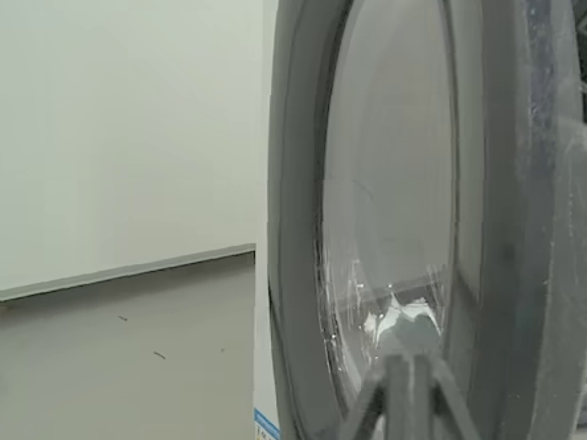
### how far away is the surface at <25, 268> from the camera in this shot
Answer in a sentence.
The scene depth at the surface at <25, 268> is 1.15 metres.

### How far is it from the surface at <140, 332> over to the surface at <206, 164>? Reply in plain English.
Straight-line distance, the surface at <140, 332> to the surface at <206, 164>: 0.34 metres.

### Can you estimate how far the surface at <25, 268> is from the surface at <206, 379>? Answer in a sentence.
The surface at <206, 379> and the surface at <25, 268> are 0.35 metres apart.

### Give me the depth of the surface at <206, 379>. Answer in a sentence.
From where the picture was taken, the surface at <206, 379> is about 1.08 metres away.

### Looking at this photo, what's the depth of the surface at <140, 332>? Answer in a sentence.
The surface at <140, 332> lies at roughly 1.27 metres from the camera.

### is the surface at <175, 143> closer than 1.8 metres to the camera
Yes.

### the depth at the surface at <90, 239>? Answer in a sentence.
The depth of the surface at <90, 239> is 1.20 metres.

